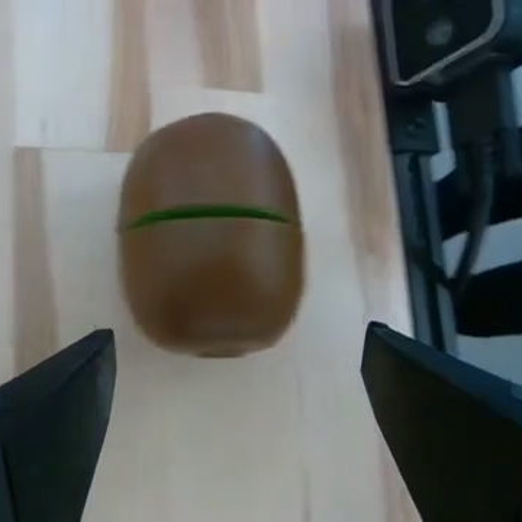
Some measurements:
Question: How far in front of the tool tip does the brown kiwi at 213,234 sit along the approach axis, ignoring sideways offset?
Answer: 1.1 cm ahead.

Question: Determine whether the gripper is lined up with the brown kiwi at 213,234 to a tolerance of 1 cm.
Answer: No.

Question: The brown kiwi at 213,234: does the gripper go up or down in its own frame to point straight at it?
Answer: You'd move up.

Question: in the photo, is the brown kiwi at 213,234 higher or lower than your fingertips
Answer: The brown kiwi at 213,234 is higher in the photo.

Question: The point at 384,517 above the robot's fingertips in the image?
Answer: No.

